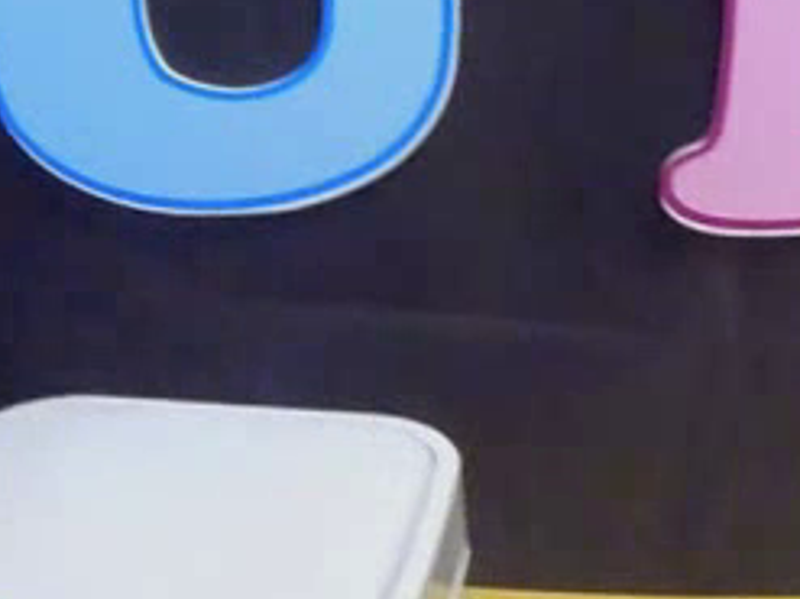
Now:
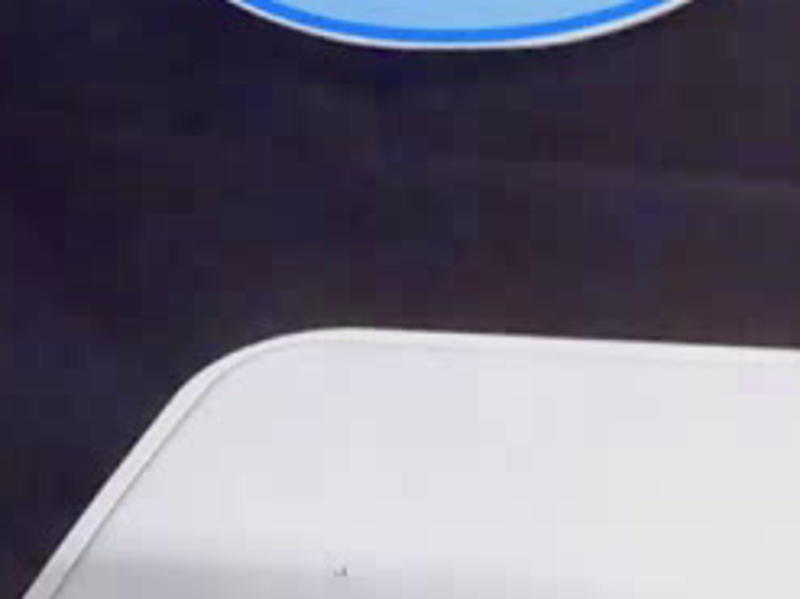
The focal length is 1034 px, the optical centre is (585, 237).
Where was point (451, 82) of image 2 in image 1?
[223, 239]
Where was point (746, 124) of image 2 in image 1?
[443, 266]
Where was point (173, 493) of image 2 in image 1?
out of view
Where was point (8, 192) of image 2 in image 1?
out of view
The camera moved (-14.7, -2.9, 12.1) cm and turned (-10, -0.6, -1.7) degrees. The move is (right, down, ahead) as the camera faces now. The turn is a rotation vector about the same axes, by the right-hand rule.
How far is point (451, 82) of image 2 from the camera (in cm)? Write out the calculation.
In image 1: (223, 239)
Lens distortion: too large to triangulate
Estimated depth ~ 45.7 cm
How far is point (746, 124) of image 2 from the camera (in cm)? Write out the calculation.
In image 1: (443, 266)
Lens distortion: too large to triangulate
Estimated depth ~ 45.9 cm
